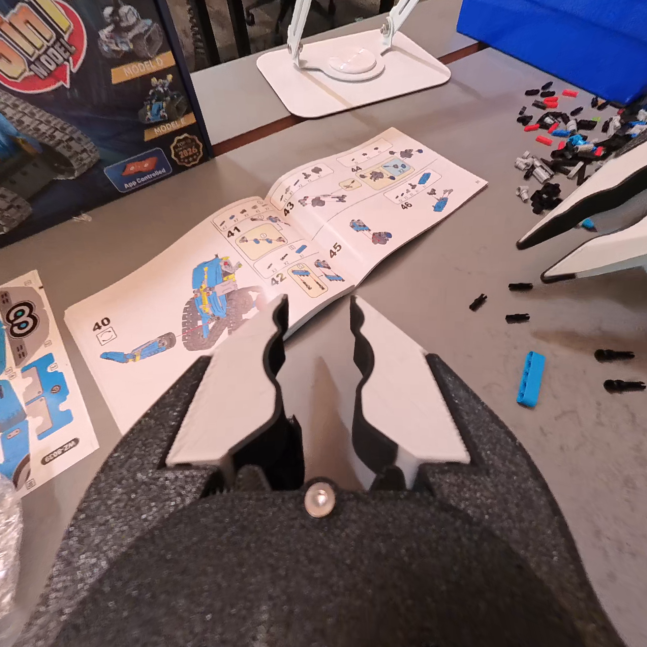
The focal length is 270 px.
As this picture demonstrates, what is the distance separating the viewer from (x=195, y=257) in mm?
218

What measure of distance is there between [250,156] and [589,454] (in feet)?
1.226

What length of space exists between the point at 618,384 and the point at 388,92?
0.380m

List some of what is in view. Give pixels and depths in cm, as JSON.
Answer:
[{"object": "sticker sheet", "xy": [35, 368], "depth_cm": 19.0}, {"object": "blue bin", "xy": [560, 35], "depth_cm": 33.0}, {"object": "printed kit box", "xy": [87, 105], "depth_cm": 19.7}, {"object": "open instruction booklet", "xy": [279, 244], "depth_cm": 21.9}, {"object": "blue beam", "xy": [531, 378], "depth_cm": 18.1}, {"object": "grey table", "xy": [450, 337], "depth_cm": 20.0}]

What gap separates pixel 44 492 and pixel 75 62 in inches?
10.65

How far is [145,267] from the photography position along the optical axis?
221 millimetres

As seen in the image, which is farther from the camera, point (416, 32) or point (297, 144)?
point (416, 32)

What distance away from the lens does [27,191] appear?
21.5cm

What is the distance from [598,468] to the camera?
0.163 meters

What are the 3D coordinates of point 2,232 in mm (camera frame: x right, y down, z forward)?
(-267, -76, 226)

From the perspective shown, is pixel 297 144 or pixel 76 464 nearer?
pixel 76 464

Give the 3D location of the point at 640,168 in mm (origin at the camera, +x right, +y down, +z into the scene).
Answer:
(173, -84, 148)

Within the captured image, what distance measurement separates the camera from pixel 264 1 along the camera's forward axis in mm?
1887

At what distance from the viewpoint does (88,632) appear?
1.47 inches

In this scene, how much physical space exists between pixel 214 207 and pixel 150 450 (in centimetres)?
24.6

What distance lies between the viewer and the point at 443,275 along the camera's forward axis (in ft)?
0.734

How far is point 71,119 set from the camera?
0.198 m

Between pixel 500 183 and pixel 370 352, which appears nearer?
pixel 370 352
